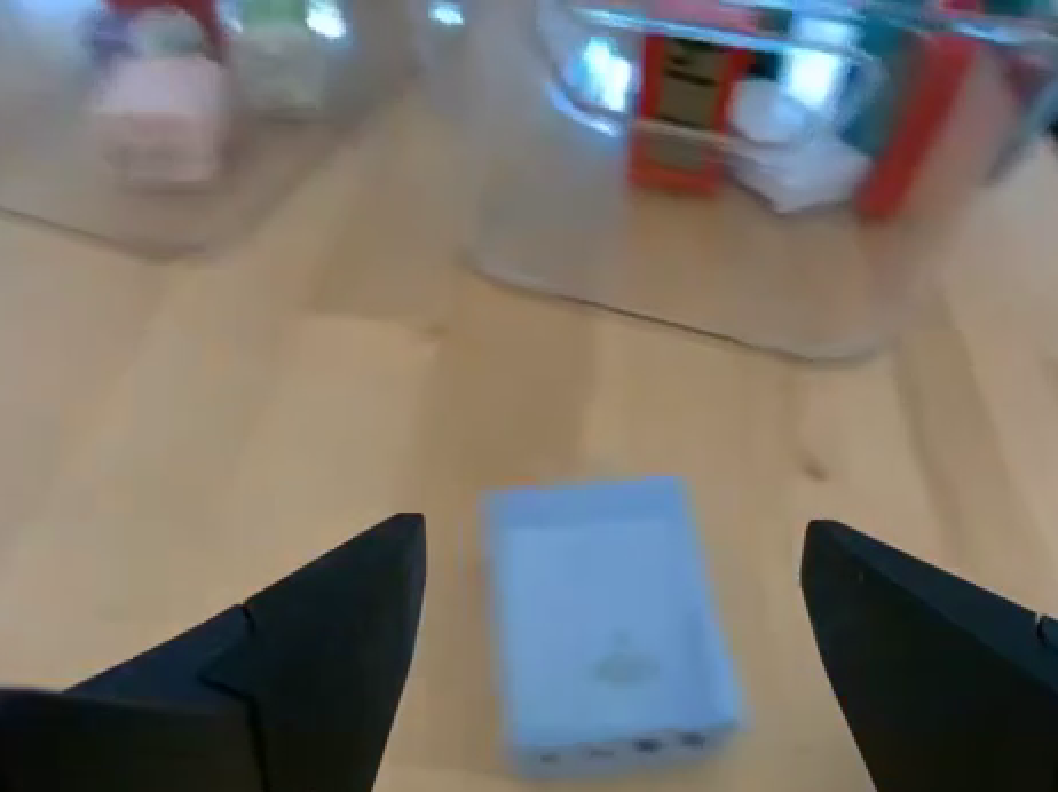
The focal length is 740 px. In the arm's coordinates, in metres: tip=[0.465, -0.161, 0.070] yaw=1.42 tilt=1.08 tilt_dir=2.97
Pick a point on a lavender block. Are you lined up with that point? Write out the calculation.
Lavender block: pixel (610, 630)
Where the gripper would land, going straight down: (588, 672)
Error right in the image ≈ 0.005 m
Error up in the image ≈ 0.009 m
Image right, in the arm's axes = (cos(yaw), sin(yaw)) = (cos(1.42), sin(1.42)) = (0.150, 0.989)
Image up, in the arm's axes = (-sin(yaw), cos(yaw)) = (-0.989, 0.150)
Move = error right × image right + error up × image up = 0.005 × (0.150, 0.989) + 0.009 × (-0.989, 0.150) = (-0.008, 0.006) m
Target = tip + move = (0.465, -0.161) + (-0.008, 0.006) = (0.457, -0.155) m
Length of the move = √((-0.008)² + 0.006²) = 0.010 m
Lined up (within 0.02 m)? 0.010 < 0.02, so yes
